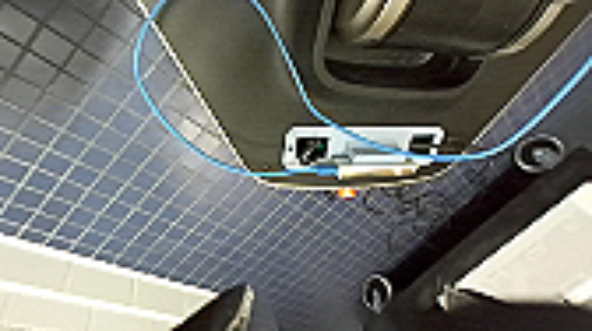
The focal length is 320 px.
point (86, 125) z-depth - 589 mm
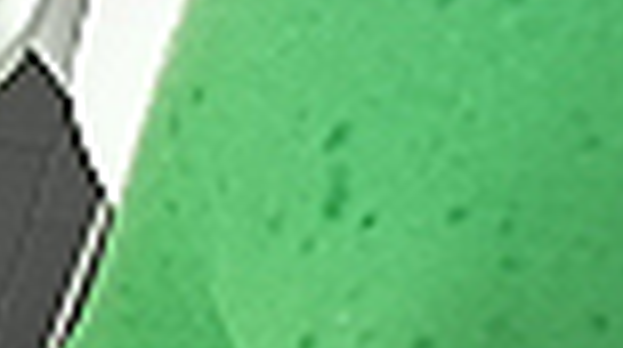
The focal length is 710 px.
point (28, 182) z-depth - 634 mm
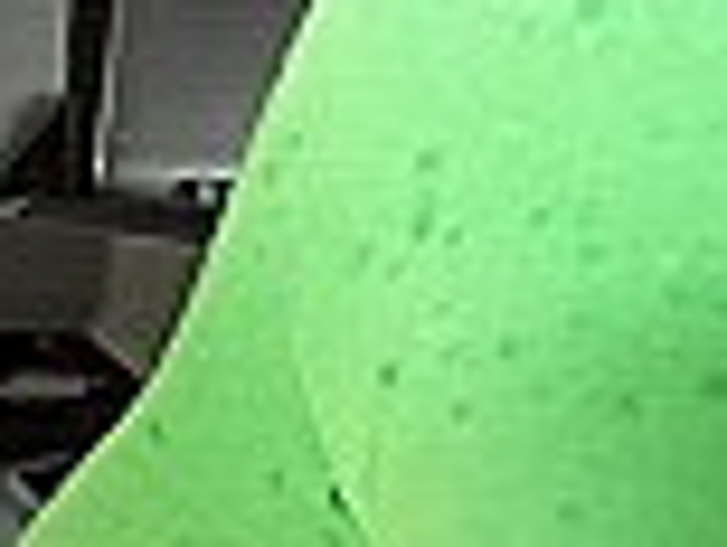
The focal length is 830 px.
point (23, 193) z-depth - 442 mm
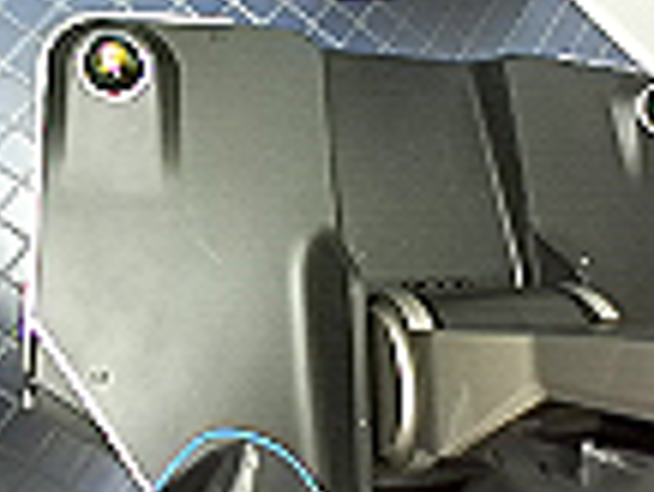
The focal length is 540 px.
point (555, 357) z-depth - 237 mm
